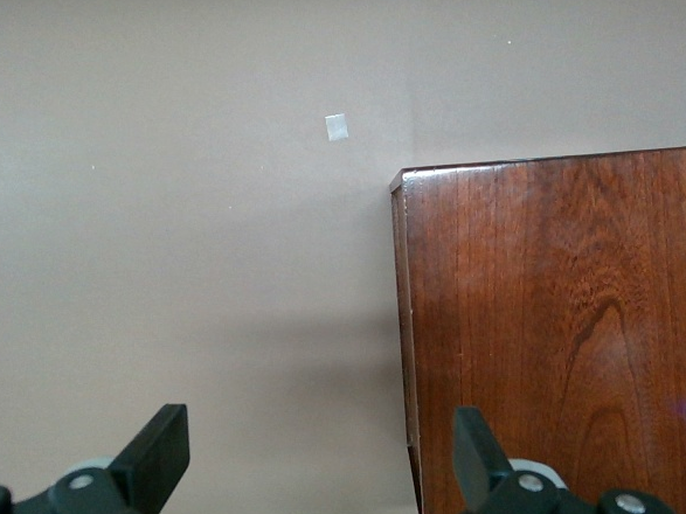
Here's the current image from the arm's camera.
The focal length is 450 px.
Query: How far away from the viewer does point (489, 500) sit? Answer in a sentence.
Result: It's about 4.1 inches away.
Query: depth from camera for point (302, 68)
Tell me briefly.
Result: Looks like 21.5 inches.
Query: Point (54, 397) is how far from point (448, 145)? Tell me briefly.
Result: About 24.0 inches.
